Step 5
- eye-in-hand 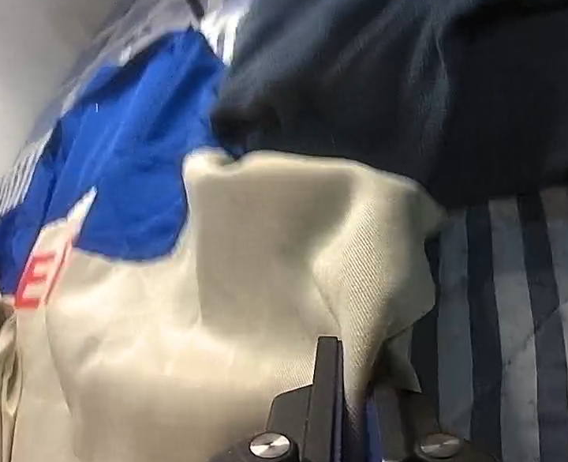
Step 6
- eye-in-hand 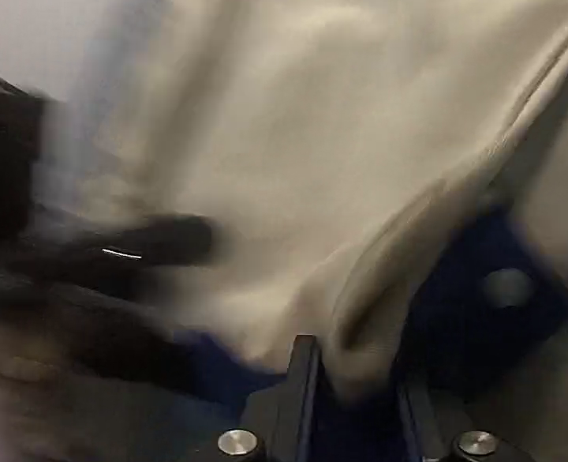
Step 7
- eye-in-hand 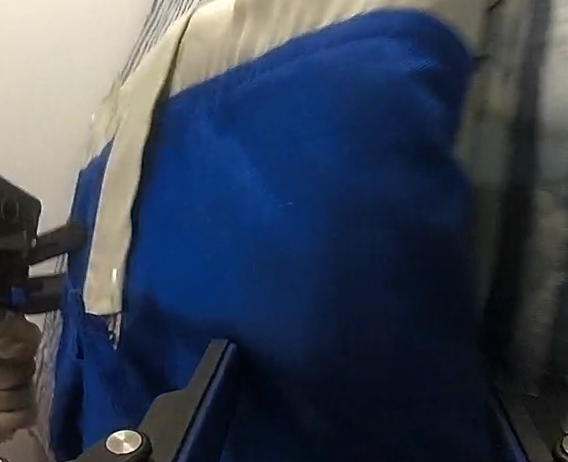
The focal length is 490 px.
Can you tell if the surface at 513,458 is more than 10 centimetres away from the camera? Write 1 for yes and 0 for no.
0
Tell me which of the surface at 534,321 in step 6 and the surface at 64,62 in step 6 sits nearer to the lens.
The surface at 534,321 in step 6.
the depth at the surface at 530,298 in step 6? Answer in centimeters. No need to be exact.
12 centimetres.
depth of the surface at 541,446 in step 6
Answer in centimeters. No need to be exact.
12 centimetres.
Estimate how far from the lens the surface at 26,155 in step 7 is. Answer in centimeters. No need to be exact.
61 centimetres.
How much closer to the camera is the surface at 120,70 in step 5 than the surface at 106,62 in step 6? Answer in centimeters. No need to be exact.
27 centimetres.
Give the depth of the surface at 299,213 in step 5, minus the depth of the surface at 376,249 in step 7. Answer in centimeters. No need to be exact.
4 centimetres.
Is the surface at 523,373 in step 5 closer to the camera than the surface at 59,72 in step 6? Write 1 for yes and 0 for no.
1
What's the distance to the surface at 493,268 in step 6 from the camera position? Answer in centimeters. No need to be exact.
12 centimetres.
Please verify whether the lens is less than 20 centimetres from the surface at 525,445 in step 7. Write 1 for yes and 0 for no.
1
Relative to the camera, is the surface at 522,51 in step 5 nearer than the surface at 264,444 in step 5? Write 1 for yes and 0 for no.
0
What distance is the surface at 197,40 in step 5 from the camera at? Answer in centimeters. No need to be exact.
37 centimetres.
